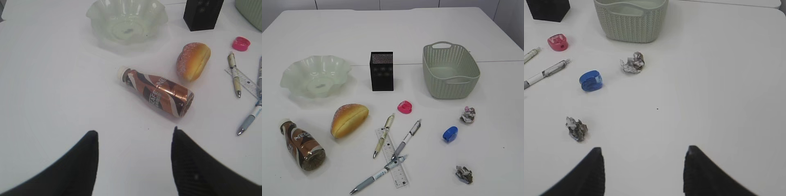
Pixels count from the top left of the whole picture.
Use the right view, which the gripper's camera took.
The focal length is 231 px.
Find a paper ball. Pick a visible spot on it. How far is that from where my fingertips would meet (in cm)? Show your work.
Where the fingertips would meet: pixel (643, 153), depth ≈ 12.1 cm
Paper ball: pixel (576, 129), depth ≈ 36.9 cm
Forward = object depth - fingertip depth = 36.9 - 12.1 = 24.8 cm
Right of the fingertips ≈ -10.7 cm
Down from the fingertips ≈ 1.4 cm
Distance = √(forward² + right² + down²) = √(24.8² + (-10.7)² + 1.4²) = 27.0 cm
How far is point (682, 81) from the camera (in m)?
0.463
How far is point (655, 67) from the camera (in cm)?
48.8
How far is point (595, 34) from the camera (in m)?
0.557
